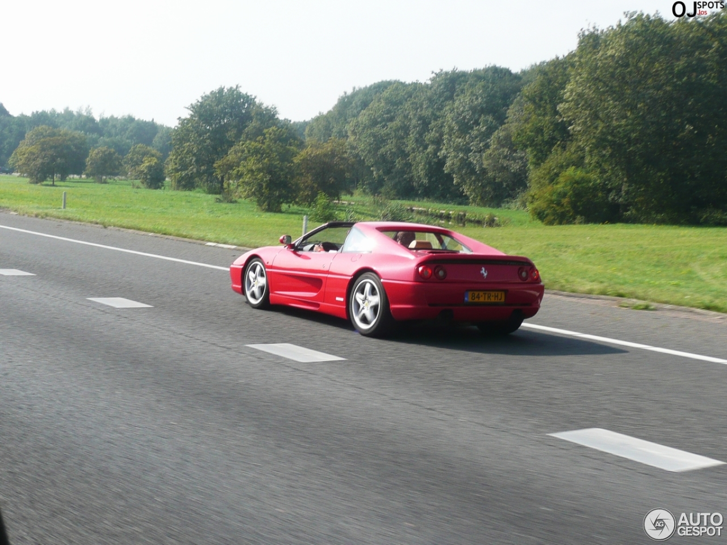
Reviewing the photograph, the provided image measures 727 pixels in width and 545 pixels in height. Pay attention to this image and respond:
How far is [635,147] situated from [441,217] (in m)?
19.2

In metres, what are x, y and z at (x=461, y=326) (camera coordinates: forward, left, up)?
(10.05, -1.11, -0.61)

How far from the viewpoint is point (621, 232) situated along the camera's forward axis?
36.9 meters

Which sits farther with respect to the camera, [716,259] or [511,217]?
[511,217]

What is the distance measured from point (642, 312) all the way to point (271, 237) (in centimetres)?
1625

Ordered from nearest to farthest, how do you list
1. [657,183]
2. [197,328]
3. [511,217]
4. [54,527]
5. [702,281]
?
[54,527] < [197,328] < [702,281] < [657,183] < [511,217]

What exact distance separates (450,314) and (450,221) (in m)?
55.4

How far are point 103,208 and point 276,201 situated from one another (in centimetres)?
2135

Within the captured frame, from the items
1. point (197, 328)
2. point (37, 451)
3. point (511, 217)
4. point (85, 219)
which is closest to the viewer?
point (37, 451)

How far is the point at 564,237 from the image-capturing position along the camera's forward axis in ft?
107

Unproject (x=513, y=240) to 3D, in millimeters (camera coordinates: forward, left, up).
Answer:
(29141, -4943, 1056)

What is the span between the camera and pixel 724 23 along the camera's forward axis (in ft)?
160

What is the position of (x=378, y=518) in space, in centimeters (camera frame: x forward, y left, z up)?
(377, -6, -105)

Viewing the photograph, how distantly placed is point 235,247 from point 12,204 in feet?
82.2

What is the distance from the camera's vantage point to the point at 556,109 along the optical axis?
6406 cm

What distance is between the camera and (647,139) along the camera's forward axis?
48.8 m

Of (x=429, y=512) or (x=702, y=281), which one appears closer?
(x=429, y=512)

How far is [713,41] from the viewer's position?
160 ft

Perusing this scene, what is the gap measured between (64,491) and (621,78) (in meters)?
49.2

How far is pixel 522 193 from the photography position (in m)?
78.1

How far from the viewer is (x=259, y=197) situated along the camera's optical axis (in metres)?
69.2

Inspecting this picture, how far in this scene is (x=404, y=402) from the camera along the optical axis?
6047 mm

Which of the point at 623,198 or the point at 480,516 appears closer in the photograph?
the point at 480,516
